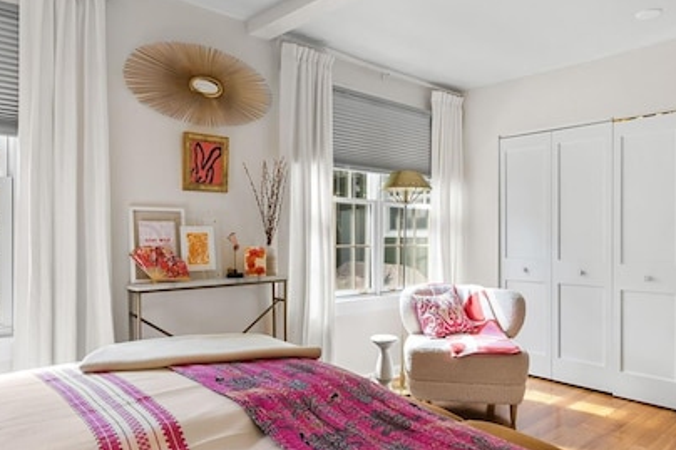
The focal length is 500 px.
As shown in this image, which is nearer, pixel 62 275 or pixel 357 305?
pixel 62 275

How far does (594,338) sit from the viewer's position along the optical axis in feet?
12.8

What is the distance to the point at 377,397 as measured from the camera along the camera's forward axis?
1444mm

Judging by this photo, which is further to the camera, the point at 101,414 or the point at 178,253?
the point at 178,253

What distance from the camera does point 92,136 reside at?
253cm

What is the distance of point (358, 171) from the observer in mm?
4115

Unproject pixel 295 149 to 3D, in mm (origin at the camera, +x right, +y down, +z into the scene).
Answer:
(-295, -511, 3449)

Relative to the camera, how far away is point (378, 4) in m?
3.05

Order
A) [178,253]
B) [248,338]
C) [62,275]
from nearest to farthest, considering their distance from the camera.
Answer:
[248,338] < [62,275] < [178,253]

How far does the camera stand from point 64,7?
2462 millimetres

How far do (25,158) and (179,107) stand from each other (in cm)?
89

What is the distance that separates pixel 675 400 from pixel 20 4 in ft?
15.0

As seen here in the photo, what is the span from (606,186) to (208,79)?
3002mm

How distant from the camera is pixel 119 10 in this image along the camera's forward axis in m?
2.75

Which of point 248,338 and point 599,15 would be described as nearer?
point 248,338

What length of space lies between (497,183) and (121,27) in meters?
3.22

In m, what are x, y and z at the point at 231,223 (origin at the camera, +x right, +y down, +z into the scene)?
(-0.68, -0.01, 3.20)

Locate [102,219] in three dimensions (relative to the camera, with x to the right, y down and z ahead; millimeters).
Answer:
(-1188, -23, 2525)

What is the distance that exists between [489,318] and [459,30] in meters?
2.01

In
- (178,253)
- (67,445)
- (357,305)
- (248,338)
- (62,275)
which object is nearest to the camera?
(67,445)

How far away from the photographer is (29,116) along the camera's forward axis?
2.35 m

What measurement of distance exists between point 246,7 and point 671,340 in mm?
3638

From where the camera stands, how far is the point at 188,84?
9.77ft
